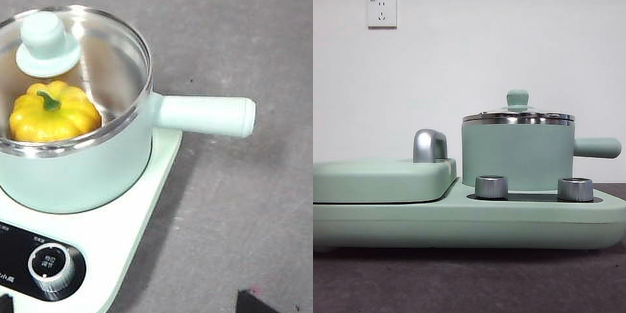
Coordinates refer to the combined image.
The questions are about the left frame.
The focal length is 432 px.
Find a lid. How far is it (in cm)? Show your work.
Pixel: (57, 73)
Endpoints: (43, 10), (63, 153)
Apparent size = √((63 − 43)² + (153 − 10)²) = 144 px
True size ≈ 10.3 cm
Depth = focal length × true size / apparent size = 432 × 10.3 / 144 = 30.9 cm
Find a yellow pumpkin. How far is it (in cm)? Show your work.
Pixel: (55, 114)
Endpoints: (10, 116), (93, 106)
Apparent size = √((93 − 10)² + (116 − 106)²) = 84 px
True size ≈ 7.3 cm
Depth = focal length × true size / apparent size = 432 × 7.3 / 84 = 37.5 cm
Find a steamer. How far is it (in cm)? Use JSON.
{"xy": [73, 171], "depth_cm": 32.4}
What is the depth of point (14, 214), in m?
0.377
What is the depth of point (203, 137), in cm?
48.1
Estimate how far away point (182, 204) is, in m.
0.436
